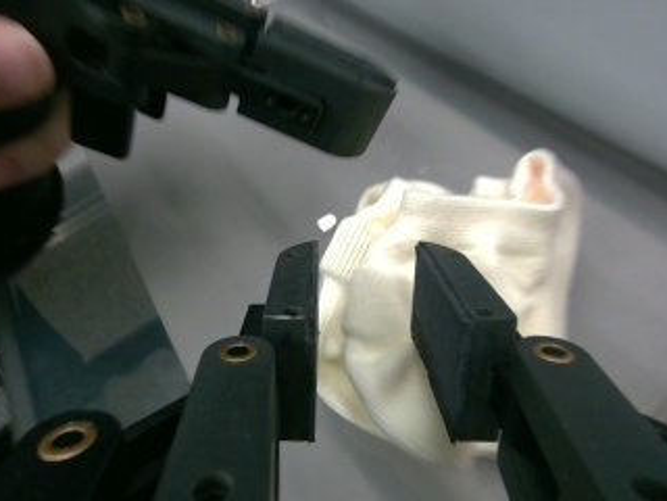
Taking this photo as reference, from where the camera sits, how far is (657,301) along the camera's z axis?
142mm

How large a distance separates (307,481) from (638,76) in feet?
0.54

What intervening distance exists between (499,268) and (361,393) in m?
0.05

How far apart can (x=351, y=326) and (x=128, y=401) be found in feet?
0.32

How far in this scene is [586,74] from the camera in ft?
0.53

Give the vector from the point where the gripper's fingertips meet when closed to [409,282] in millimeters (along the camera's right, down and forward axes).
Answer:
(12, 0, 2)

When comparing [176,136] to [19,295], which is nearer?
[19,295]

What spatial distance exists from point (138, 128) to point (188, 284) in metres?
0.11

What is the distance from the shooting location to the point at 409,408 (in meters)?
0.10

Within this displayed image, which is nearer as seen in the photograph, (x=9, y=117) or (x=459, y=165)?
(x=9, y=117)

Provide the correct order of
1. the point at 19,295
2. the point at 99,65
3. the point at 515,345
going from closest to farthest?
the point at 515,345
the point at 99,65
the point at 19,295

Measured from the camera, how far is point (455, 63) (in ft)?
0.72

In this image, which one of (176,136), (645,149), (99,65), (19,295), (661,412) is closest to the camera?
(99,65)

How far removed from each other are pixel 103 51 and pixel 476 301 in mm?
98

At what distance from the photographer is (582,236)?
0.16 m

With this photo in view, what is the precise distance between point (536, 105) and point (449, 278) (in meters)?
0.14

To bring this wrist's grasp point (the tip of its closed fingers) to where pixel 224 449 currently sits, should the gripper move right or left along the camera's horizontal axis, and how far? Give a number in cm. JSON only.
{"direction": "left", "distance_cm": 2.0}

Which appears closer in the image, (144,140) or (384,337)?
(384,337)

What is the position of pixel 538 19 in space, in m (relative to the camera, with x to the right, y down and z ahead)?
(0.075, -0.084, 0.164)

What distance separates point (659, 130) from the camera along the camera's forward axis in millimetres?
153

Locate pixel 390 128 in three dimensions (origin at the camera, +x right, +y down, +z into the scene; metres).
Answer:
(0.026, -0.056, 0.209)

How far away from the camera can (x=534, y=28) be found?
0.17 meters

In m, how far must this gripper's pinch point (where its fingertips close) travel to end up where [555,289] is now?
0.06

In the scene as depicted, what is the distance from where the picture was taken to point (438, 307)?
0.09 meters

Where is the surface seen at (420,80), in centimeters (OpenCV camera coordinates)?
(4.3, -8.4, 22.4)

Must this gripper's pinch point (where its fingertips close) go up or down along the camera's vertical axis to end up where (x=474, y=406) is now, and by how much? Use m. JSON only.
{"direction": "down", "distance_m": 0.018}

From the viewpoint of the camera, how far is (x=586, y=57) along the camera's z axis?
15.8 cm
